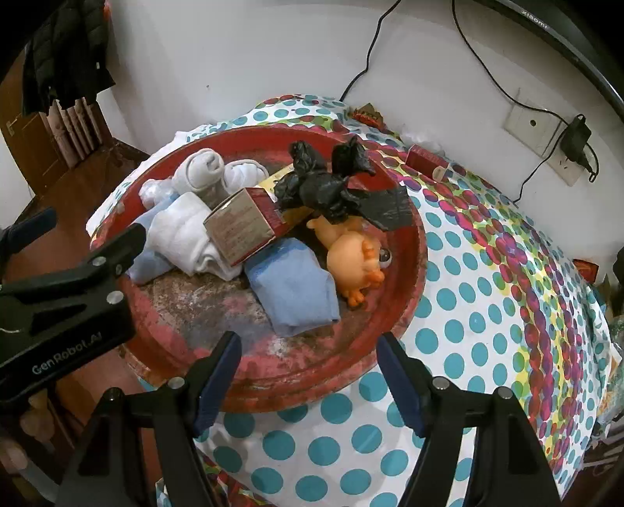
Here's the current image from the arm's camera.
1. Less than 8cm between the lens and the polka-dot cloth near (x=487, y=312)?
No
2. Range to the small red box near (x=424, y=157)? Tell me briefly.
About 28.8cm from the camera.
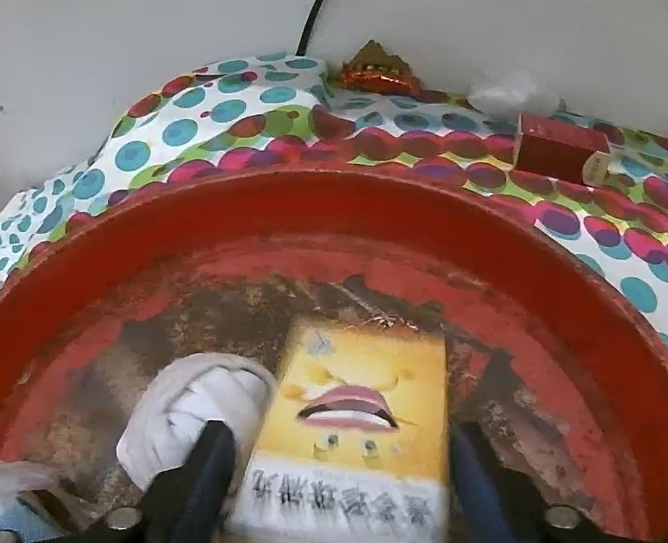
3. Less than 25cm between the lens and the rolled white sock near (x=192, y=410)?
Yes
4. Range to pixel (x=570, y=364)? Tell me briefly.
About 17.0cm from the camera.
